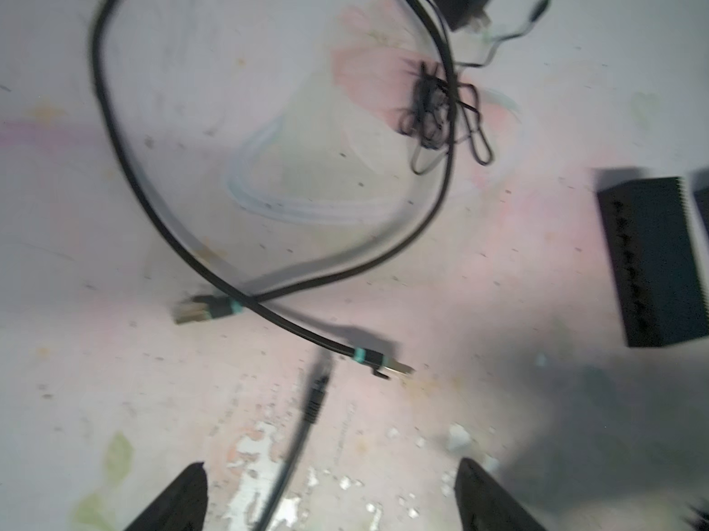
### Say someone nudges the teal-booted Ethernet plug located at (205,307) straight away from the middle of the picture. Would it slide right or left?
left

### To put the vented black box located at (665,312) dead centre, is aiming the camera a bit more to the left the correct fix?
no

